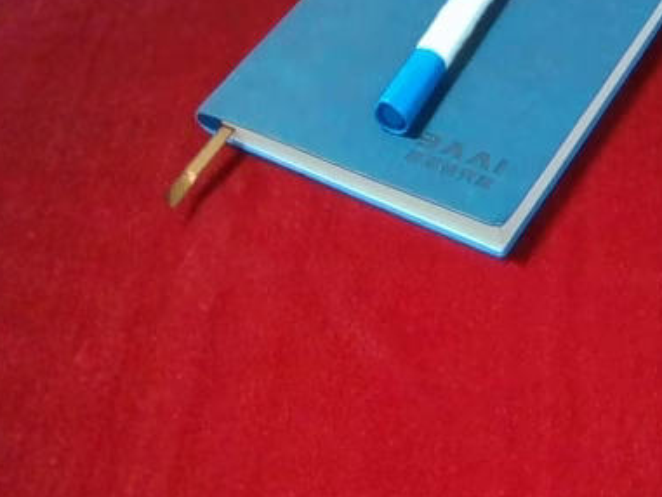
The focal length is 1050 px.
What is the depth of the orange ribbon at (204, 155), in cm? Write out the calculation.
Actual size ≈ 4.4 cm
Opposite edges: (169, 202), (228, 125)
Apparent size = √((228 − 169)² + (202 − 125)²) = 97 px
Depth = focal length × actual size / apparent size = 1050 × 4.4 / 97 = 47.6 cm
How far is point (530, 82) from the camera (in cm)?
47.8
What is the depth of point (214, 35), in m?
0.54
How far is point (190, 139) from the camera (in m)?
0.50
